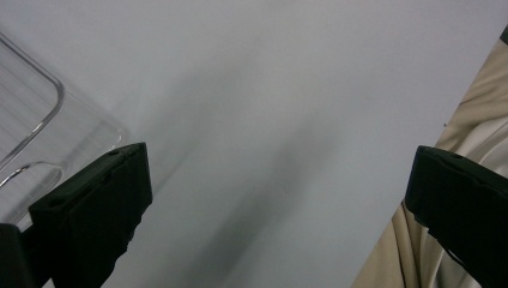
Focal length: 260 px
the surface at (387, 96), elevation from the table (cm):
0.0
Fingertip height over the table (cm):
7.5
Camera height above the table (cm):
18.6
